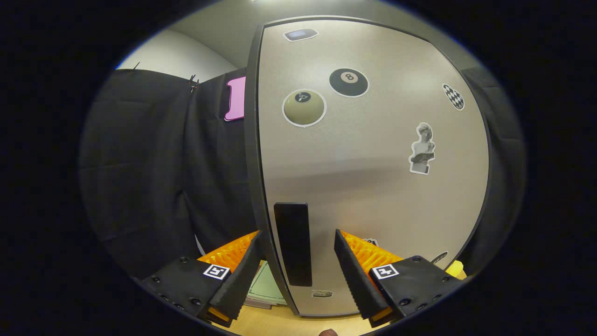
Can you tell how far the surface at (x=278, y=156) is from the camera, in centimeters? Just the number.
14.1

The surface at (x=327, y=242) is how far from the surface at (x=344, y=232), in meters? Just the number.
0.028

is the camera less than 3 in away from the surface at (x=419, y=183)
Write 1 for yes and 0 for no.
0

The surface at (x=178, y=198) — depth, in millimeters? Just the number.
650

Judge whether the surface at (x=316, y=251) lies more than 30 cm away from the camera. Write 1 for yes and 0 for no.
0

